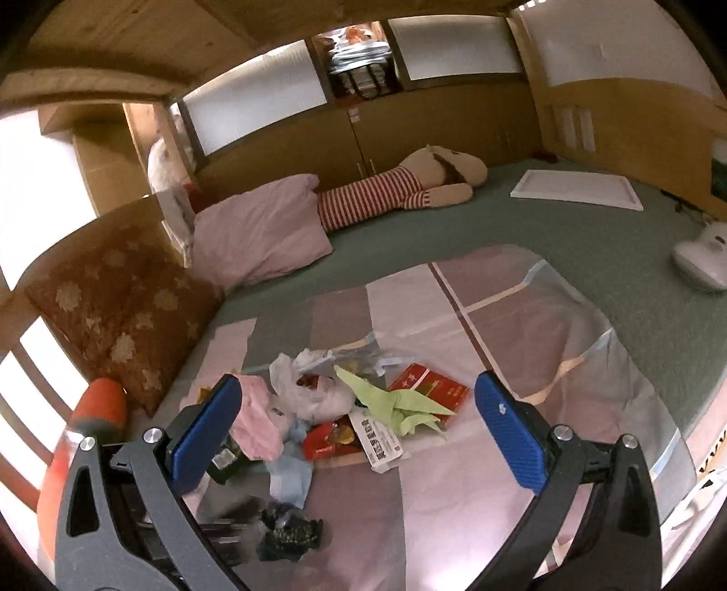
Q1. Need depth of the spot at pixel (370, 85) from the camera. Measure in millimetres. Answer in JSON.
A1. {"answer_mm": 1153}

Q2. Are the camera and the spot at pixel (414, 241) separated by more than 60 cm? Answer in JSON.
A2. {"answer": true}

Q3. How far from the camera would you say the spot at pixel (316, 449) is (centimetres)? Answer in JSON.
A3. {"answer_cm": 27.4}

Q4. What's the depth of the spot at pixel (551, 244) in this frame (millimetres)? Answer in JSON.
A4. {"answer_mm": 519}

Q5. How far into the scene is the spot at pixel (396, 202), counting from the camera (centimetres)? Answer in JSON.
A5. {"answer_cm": 96.9}

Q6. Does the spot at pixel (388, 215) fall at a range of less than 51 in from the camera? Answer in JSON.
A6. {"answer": true}

